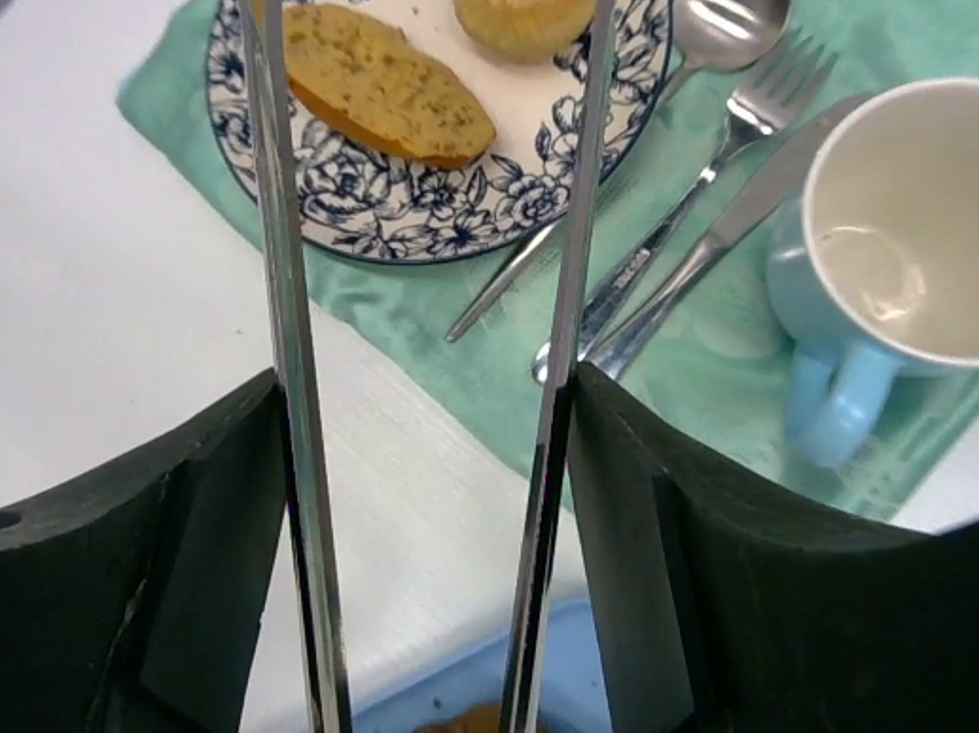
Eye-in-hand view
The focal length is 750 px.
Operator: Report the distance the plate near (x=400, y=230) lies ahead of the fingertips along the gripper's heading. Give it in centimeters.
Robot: 14.9
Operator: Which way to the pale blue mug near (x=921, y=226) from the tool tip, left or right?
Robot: right
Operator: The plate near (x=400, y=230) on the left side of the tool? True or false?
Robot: true
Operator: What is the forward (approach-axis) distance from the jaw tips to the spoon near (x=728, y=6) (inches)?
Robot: 8.4
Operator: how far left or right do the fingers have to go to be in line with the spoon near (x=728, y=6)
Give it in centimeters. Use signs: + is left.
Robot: -12.3
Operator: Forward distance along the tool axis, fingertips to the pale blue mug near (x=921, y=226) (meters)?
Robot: 0.109
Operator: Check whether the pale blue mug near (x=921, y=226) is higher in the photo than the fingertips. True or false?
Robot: true
